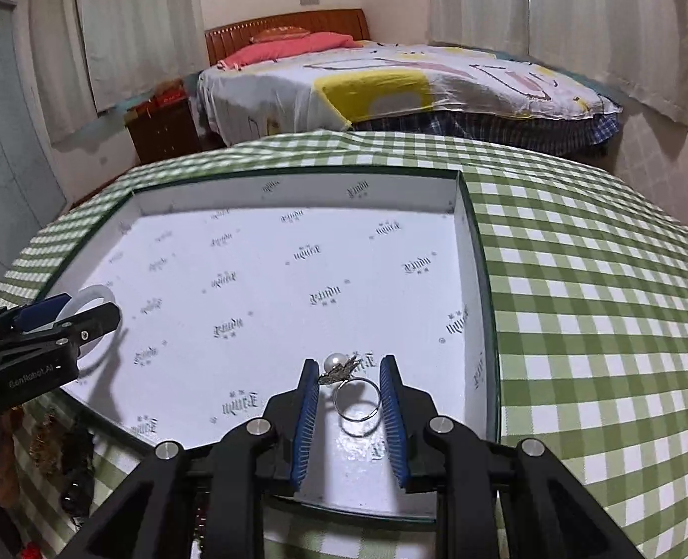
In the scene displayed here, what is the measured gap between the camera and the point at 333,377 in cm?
13.6

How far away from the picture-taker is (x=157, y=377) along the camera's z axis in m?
0.147

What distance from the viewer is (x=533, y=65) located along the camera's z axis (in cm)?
99.9

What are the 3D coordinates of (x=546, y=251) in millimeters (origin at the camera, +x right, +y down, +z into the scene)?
(150, -22, 191)

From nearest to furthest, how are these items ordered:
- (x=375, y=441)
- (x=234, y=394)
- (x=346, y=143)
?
1. (x=375, y=441)
2. (x=234, y=394)
3. (x=346, y=143)

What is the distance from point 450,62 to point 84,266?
3.271 ft

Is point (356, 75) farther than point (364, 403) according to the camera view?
Yes

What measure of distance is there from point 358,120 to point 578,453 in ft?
1.665

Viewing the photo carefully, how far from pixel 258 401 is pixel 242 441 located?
0.236 ft

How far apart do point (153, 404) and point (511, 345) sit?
0.197 metres

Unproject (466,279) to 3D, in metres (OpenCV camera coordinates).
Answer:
(0.069, 0.000, 0.163)

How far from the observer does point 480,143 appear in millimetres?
390

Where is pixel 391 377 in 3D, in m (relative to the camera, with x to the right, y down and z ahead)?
(0.016, 0.033, 0.099)

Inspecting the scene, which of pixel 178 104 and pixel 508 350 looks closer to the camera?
pixel 508 350

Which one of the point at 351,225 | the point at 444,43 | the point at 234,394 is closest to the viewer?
the point at 234,394

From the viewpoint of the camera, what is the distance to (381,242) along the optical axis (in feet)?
0.678

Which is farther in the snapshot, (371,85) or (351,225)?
(371,85)

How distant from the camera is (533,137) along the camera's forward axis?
674 millimetres

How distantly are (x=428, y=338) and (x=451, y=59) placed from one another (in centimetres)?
107.5

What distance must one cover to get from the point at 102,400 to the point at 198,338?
8.2 centimetres

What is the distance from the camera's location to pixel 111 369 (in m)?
0.151

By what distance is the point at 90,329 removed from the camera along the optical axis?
0.450 ft

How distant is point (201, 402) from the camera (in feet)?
0.443
